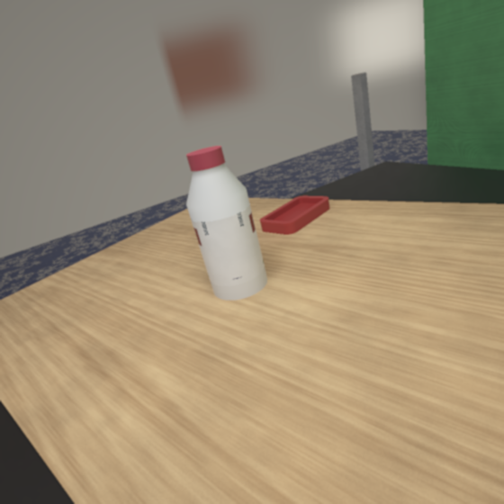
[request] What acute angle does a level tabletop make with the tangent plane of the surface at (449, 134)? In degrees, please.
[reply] 90
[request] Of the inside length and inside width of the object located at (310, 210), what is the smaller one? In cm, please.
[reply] 4.1
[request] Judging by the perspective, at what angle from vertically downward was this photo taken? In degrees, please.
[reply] 66
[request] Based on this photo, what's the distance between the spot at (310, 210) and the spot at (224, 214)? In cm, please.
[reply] 18.7
